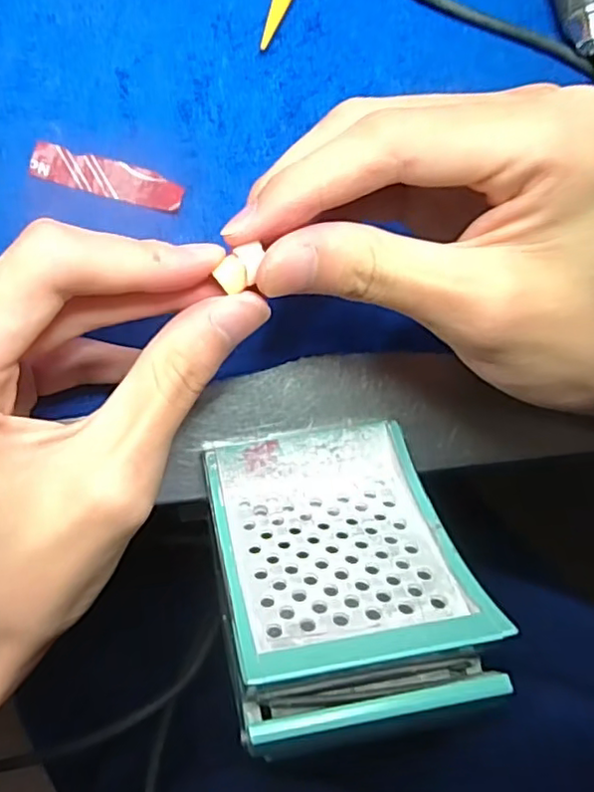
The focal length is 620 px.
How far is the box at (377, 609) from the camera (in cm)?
20.2
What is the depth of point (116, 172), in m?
0.24
